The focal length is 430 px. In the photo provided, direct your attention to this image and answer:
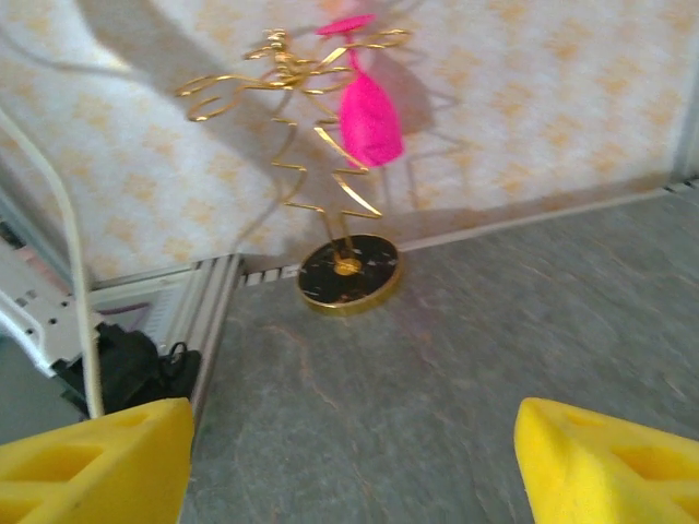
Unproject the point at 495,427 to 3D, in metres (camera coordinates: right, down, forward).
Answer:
(0.135, 0.161, 0.404)

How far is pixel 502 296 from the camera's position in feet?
1.73

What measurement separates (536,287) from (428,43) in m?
0.34

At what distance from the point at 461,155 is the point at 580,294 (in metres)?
0.27

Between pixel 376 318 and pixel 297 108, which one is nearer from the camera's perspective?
pixel 376 318

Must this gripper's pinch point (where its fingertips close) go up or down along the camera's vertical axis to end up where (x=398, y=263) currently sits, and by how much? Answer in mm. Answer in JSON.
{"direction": "up", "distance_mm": 28}

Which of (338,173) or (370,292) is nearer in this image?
(370,292)

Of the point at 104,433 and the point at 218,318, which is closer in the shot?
the point at 104,433

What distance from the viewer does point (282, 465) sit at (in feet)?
1.40

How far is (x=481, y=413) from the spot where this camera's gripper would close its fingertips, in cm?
36.8

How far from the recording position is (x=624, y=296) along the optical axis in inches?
19.02

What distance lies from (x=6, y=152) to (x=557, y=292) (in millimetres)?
779

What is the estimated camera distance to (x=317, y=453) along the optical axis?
1.401 ft

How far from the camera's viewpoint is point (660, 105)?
23.65 inches

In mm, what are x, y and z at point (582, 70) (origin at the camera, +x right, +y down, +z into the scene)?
(308, -253, 569)

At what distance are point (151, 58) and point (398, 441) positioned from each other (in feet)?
1.80

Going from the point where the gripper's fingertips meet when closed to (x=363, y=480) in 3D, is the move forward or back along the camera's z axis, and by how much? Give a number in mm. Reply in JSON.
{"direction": "forward", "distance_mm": 302}

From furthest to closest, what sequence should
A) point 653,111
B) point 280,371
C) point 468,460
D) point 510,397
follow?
1. point 653,111
2. point 280,371
3. point 510,397
4. point 468,460

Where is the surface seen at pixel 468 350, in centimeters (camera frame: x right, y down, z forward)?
(12.8, 10.4, 47.8)

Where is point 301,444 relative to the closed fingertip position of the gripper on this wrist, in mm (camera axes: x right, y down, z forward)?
(-54, 157, 345)

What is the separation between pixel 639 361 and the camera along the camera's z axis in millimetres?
420

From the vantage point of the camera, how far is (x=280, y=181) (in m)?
0.66

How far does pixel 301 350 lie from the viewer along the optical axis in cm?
53.7

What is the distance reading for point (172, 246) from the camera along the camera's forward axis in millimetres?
733

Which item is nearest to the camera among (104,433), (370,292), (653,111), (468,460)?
(104,433)

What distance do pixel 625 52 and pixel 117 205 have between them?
770 millimetres

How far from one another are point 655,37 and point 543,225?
0.27 m
